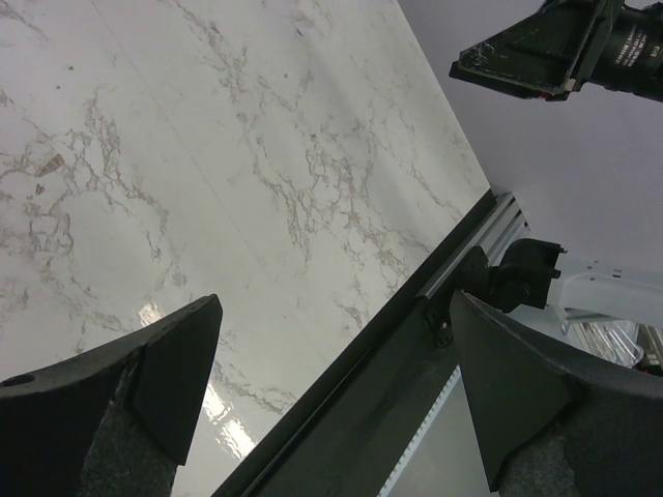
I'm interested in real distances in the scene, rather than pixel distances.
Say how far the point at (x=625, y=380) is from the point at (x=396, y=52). 69.4 centimeters
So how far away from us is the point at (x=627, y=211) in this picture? 71.6 centimeters
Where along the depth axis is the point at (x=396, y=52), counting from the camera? 66.8 centimeters
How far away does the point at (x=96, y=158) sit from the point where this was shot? 34.2 centimeters
